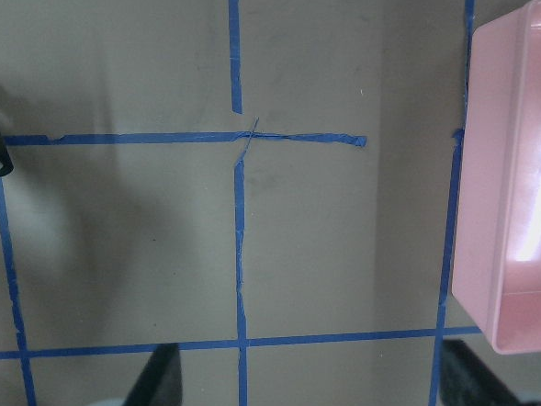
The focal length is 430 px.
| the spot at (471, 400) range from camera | 5 inches |
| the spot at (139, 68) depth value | 16 inches |
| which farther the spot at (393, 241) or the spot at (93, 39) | the spot at (393, 241) |
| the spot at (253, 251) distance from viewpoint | 18 inches |
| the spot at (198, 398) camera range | 20 inches |
